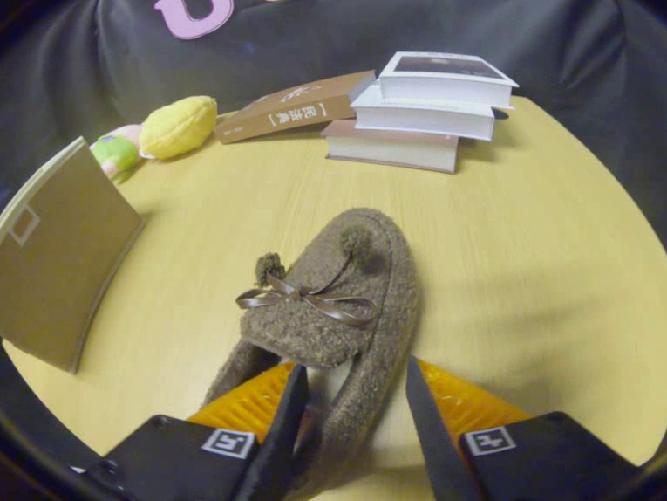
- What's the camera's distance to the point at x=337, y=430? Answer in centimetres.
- Approximately 11.5cm.
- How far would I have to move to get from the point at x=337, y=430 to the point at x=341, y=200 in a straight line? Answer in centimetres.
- Around 24.2cm.
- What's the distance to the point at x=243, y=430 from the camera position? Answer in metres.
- I'd estimate 0.080m.
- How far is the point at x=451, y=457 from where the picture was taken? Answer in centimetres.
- The depth is 5.8cm.
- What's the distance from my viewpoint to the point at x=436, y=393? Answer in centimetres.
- 10.6cm.
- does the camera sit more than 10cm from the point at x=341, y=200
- Yes
